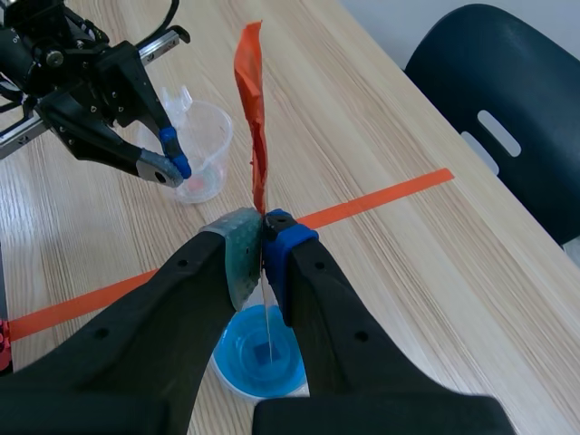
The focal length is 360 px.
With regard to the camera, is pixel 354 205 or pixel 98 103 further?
pixel 354 205

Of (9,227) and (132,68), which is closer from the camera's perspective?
(132,68)

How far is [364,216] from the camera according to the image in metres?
0.45

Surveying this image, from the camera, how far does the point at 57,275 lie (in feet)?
1.19

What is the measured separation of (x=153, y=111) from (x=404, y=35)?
1.02 meters

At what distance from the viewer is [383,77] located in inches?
23.41

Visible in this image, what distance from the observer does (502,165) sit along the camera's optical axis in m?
0.64

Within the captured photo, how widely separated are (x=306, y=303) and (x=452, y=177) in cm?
47.4

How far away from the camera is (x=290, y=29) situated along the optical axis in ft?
2.08

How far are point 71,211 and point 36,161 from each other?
0.302 ft

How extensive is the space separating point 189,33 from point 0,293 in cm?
47.4

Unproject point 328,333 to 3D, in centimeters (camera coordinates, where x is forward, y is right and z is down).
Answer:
(6.8, 0.6, 2.3)

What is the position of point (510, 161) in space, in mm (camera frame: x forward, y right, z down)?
(618, 378, -95)

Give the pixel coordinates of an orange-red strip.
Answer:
(252, 109)

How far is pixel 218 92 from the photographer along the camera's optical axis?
0.53 metres

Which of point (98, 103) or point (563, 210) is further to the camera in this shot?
point (563, 210)

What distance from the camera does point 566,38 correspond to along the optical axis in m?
0.80

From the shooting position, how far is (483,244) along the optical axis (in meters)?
0.45
